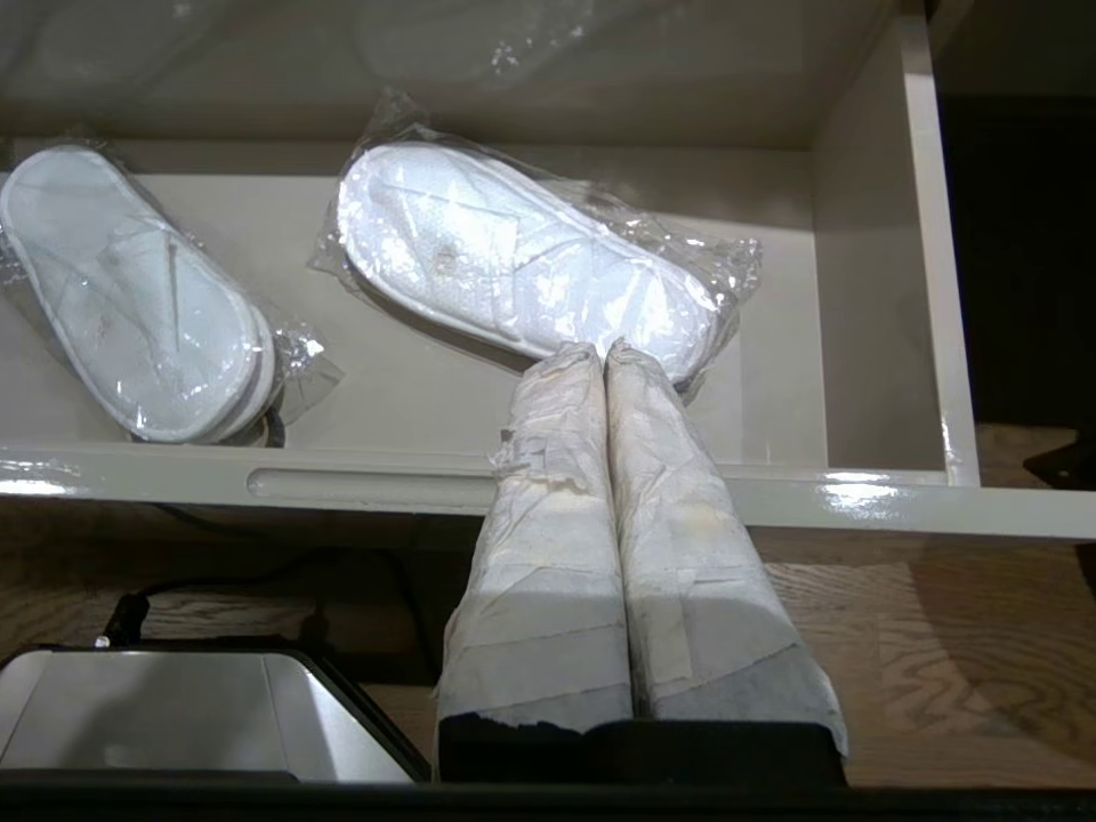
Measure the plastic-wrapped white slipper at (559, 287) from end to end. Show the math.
Real size ≈ 27.9 cm
Edges: (344, 180), (706, 361)
Size in the image = √((706 - 344)² + (361 - 180)²) = 405 px
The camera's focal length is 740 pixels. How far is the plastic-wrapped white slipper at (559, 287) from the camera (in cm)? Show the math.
Depth = focal length · real size / size in the image = 740 · 27.9 / 405 = 51.0 cm
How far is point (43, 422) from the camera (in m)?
0.509
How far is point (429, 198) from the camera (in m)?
0.493
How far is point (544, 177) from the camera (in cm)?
55.0
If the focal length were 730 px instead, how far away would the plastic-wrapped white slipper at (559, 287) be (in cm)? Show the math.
Depth = focal length · real size / size in the image = 730 · 27.9 / 405 = 50.3 cm
